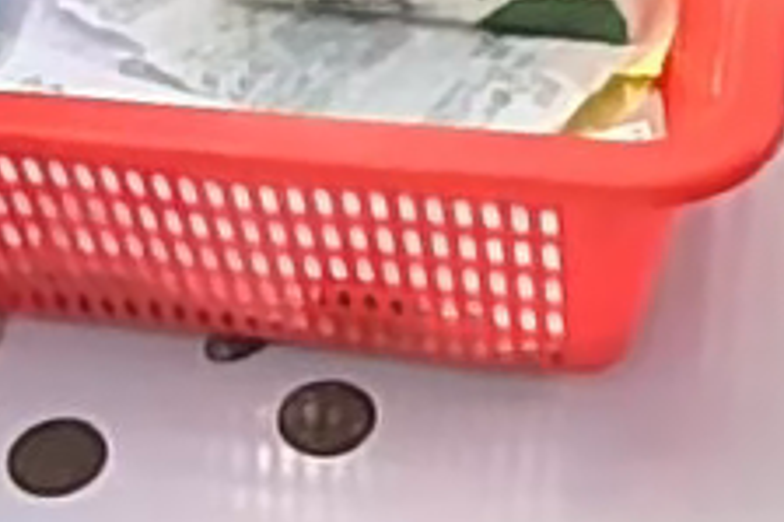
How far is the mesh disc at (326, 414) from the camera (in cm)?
57.6
